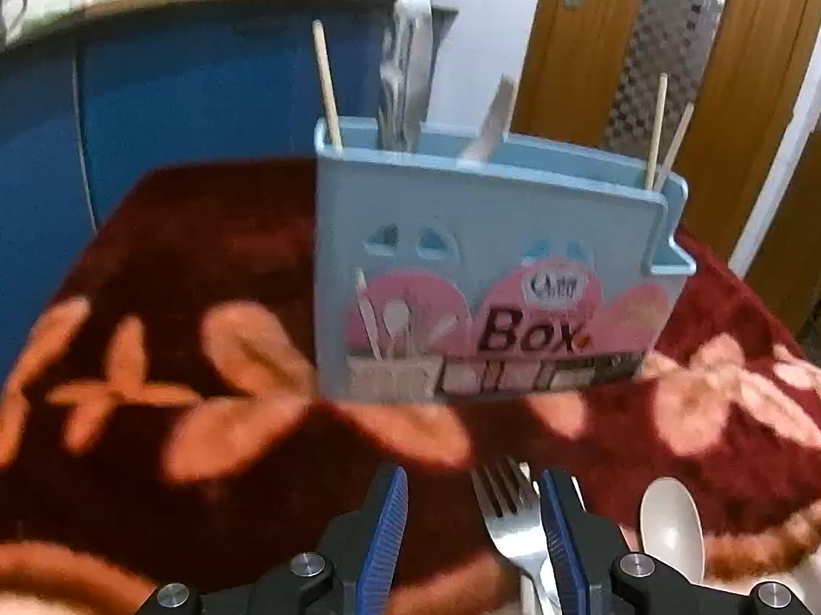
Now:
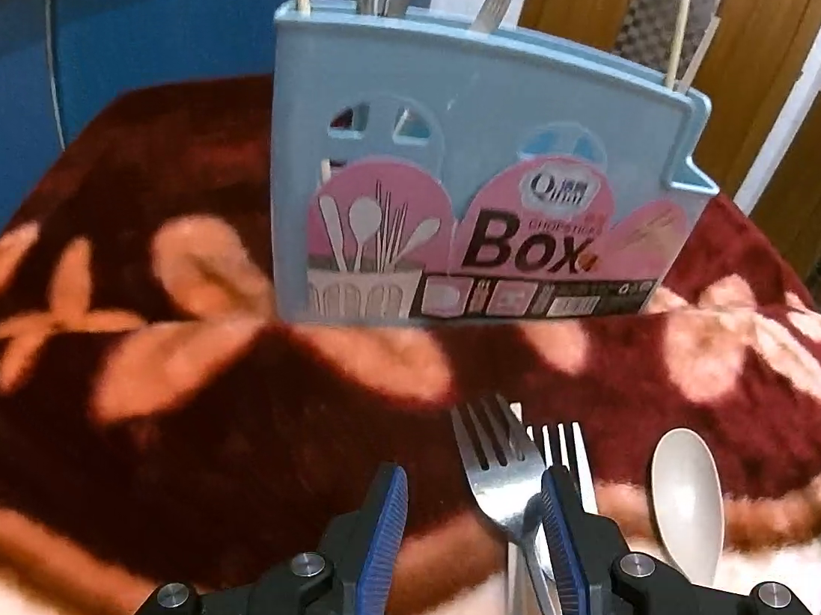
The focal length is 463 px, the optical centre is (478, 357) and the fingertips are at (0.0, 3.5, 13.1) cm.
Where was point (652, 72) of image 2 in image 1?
[635, 166]
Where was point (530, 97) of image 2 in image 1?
[527, 213]
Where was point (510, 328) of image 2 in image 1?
[518, 402]
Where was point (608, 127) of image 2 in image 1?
[592, 231]
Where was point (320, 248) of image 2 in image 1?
[359, 340]
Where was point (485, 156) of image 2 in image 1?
[492, 263]
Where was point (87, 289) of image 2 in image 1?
[142, 363]
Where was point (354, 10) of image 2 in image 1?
[377, 134]
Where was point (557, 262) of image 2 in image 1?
[556, 344]
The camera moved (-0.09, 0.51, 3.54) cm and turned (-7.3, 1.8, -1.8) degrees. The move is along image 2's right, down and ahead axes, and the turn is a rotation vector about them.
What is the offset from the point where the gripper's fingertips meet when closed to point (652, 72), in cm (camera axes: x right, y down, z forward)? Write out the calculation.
Match in image 1: (635, 166)
Lens distortion: too large to triangulate
Depth: about 18.5 cm
Right of the camera: about 8.6 cm
Down from the camera: about -14.1 cm
Offset = (right, down, depth) - fingertips = (8.6, -14.1, 18.5) - (0.0, 3.5, 13.1) = (8.6, -17.6, 5.4) cm
Between the fingers? no
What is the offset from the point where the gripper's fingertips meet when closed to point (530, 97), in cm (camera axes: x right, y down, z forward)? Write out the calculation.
Match in image 1: (527, 213)
Lens distortion: too large to triangulate
Depth: about 12.5 cm
Right of the camera: about 1.6 cm
Down from the camera: about -8.0 cm
Offset = (right, down, depth) - fingertips = (1.6, -8.0, 12.5) - (0.0, 3.5, 13.1) = (1.6, -11.5, -0.6) cm
Between the fingers? no
